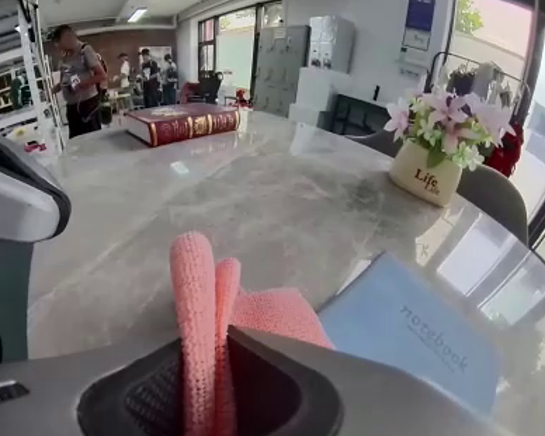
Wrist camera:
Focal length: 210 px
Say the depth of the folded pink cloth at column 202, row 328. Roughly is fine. approx. 76 millimetres
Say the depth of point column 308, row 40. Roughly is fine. approx. 2372 millimetres
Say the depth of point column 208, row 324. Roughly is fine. approx. 78 millimetres
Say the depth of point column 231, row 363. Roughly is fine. approx. 82 millimetres
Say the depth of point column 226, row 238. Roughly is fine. approx. 189 millimetres
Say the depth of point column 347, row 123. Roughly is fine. approx. 2711 millimetres
